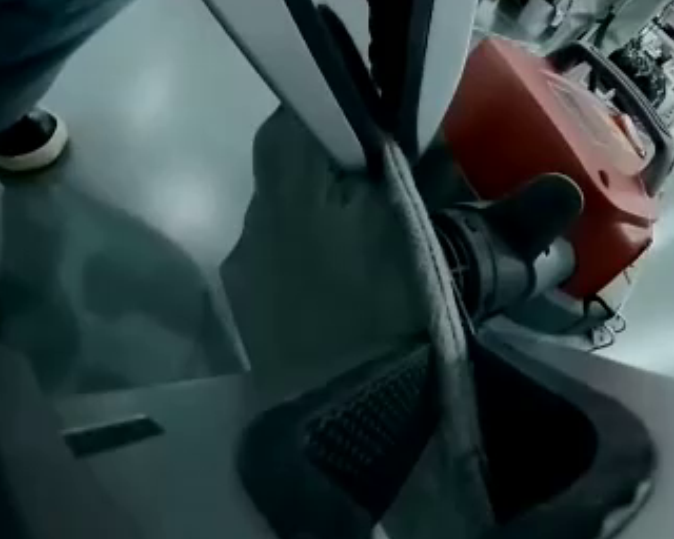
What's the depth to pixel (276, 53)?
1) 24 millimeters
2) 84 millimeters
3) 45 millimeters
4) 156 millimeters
2)
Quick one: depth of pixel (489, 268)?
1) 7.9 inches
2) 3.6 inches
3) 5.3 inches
3)
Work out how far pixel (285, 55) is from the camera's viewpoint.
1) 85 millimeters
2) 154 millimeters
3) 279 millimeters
1)
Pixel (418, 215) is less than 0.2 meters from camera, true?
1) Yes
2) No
1)
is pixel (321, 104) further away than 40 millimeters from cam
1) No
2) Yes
2)
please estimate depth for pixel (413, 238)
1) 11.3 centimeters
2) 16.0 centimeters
1)
